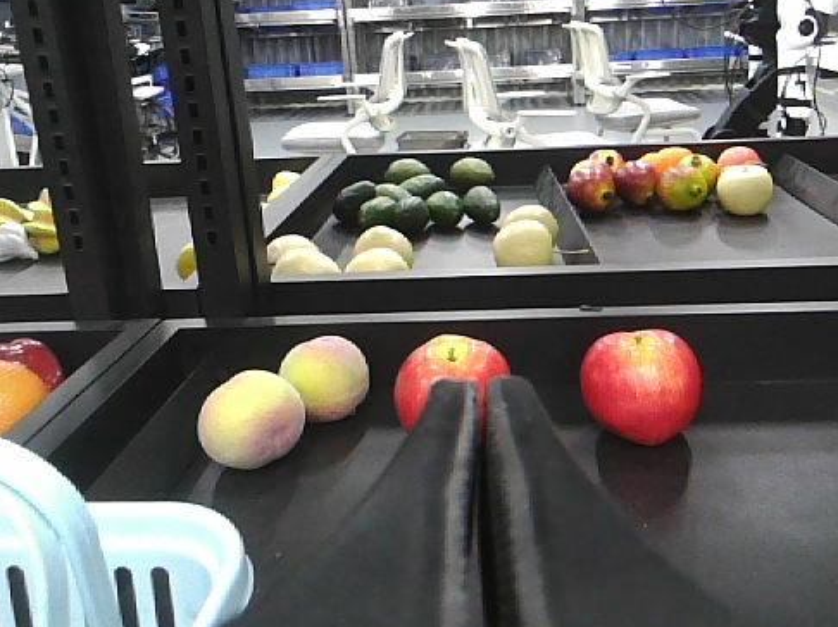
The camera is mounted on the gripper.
What gripper opening do I need for the apple at pixel (x=642, y=376)?
A: 10 centimeters
B: 5 centimeters
C: 20 centimeters
A
